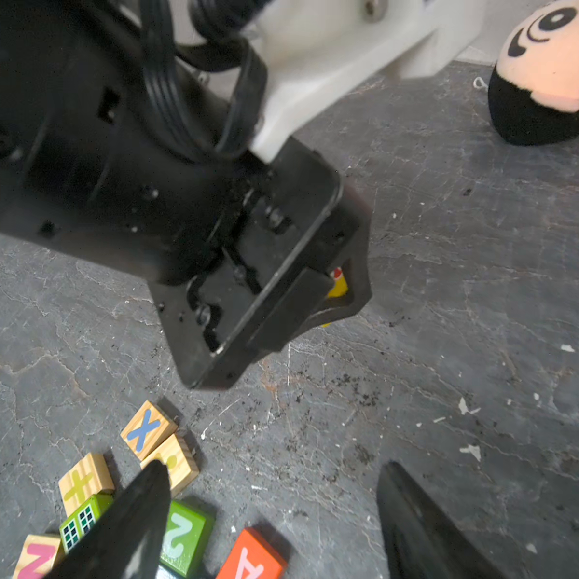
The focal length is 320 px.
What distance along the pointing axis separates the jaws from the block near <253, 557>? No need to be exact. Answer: roughly 4 centimeters
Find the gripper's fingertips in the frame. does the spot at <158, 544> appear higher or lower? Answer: lower
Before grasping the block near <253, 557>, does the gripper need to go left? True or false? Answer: true
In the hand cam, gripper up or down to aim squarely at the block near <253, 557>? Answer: down
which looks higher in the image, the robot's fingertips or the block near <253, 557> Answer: the robot's fingertips
